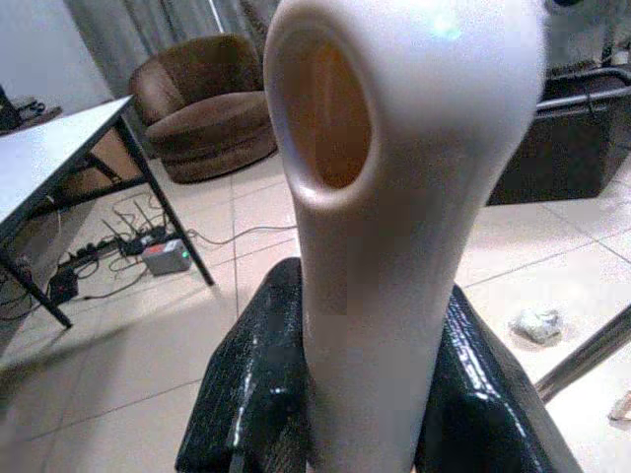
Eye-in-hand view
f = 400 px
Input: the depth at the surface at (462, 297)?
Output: 69 mm.
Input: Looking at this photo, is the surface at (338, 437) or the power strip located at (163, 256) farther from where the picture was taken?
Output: The power strip located at (163, 256).
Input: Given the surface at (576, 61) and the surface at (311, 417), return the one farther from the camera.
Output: The surface at (576, 61).
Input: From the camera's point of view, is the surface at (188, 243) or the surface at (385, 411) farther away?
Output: The surface at (188, 243).
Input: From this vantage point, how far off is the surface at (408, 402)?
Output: 60 mm.
